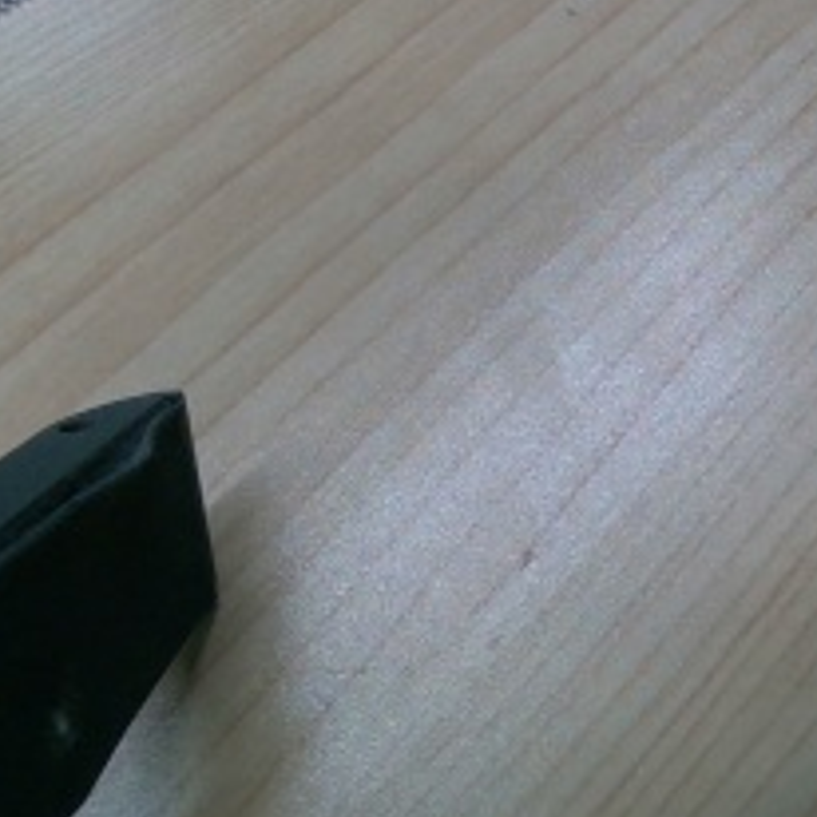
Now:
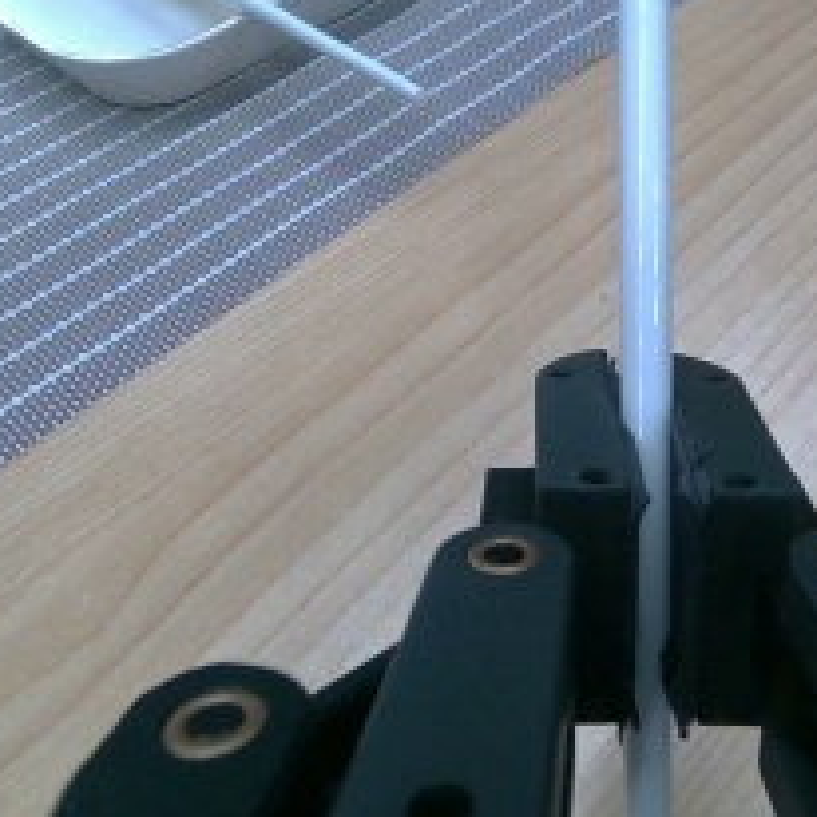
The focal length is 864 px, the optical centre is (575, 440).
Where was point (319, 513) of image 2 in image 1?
[117, 331]
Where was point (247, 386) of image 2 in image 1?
[18, 132]
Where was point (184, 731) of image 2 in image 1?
on the gripper
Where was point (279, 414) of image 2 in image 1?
[65, 176]
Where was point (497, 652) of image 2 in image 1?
on the gripper
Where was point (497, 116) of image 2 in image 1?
out of view
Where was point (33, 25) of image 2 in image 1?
out of view
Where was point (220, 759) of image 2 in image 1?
on the gripper
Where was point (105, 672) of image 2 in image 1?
out of view
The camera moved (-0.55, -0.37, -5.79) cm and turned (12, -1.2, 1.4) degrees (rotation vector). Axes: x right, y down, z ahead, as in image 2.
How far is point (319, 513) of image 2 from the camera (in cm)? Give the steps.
Same point in image 1: (117, 331)
Lens distortion: small
With the camera's turn undone = (117, 331) rotated by (-12, 1.2, -1.4) degrees = (141, 524)
Parallax in x = 141 - 319 = -178 px
Pixels from centre = 141 - 575 = -434 px
Depth = (focal length * move right - pixels from centre * move ahead) / parallax = (864 * (-0.55) - (-434) * (-5.79)) / (-178) = (-475.2 - 2512.86) / (-178) = -2988.06 / (-178) = 16.8 cm
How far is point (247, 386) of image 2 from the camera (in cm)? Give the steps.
Same point in image 1: (18, 132)
Lens distortion: small
With the camera's turn undone = (18, 132) rotated by (-12, 1.2, -1.4) degrees = (64, 339)
Parallax in x = 64 - 247 = -183 px
Pixels from centre = 64 - 575 = -511 px
Depth = (focal length * move right - pixels from centre * move ahead) / parallax = (864 * (-0.55) - (-511) * (-5.79)) / (-183) = (-475.2 - 2958.69) / (-183) = -3433.89 / (-183) = 18.8 cm
